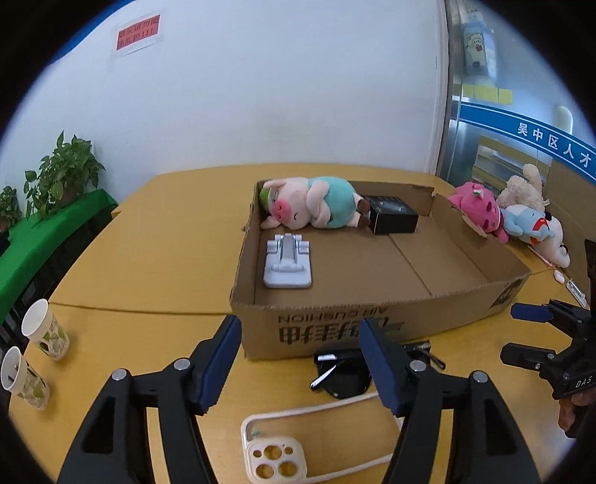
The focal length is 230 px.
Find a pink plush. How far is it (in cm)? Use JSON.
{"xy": [476, 202], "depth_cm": 46.4}
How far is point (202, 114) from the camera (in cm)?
74.3
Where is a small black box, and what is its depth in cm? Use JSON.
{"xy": [392, 216], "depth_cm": 41.9}
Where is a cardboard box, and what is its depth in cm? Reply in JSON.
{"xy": [433, 279], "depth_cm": 33.5}
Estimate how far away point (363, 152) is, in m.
0.93
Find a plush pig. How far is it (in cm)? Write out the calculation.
Pixel: (327, 202)
Edge pixels: (313, 178), (315, 227)
Size in the image = sqrt((315 - 313)^2 + (227 - 178)^2) = 49 px
Physical size: about 9.0 cm
Depth = focal length * physical size / size in the image = 230 * 9.0 / 49 = 42.2 cm
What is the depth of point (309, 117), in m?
0.82
